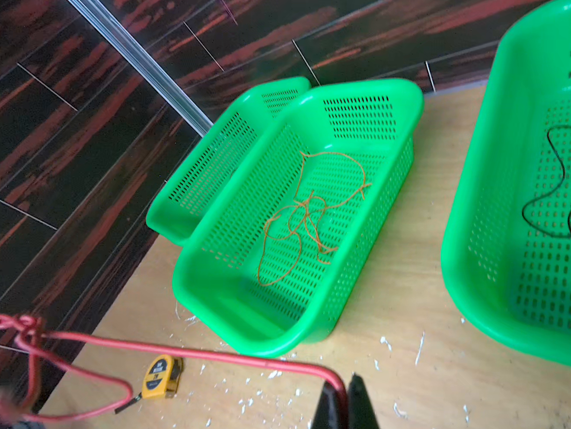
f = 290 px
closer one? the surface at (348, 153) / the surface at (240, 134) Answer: surface at (348, 153)
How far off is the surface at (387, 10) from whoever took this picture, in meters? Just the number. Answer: 0.449
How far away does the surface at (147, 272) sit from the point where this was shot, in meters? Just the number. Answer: 0.737
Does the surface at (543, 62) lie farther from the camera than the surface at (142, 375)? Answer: nope
